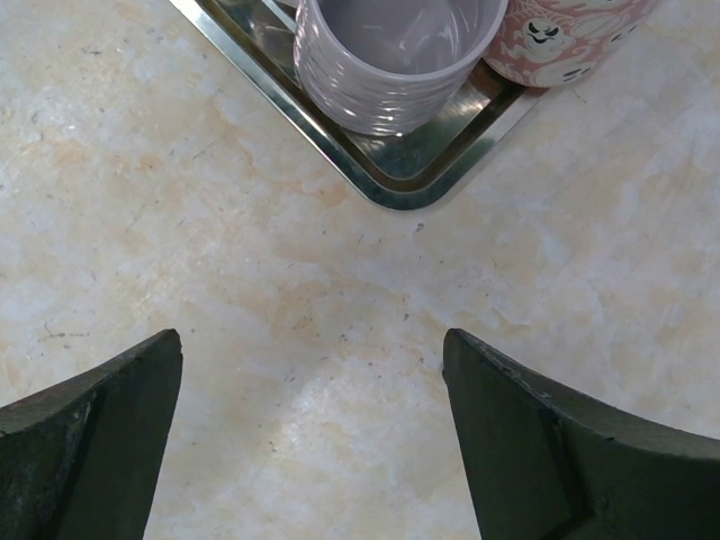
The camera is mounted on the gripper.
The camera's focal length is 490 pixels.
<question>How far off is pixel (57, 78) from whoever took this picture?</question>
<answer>The camera is 27.7 centimeters from pixel (57, 78).</answer>
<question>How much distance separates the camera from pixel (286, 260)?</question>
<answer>Looks like 30.0 centimeters.</answer>
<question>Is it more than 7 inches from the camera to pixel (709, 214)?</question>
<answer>Yes</answer>
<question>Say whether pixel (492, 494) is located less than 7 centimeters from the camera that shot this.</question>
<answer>No</answer>
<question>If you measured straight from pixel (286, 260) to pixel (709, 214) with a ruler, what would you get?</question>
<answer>approx 27.4 centimeters</answer>
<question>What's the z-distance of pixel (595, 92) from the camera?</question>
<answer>It's roughly 31.5 centimeters from the lens.</answer>
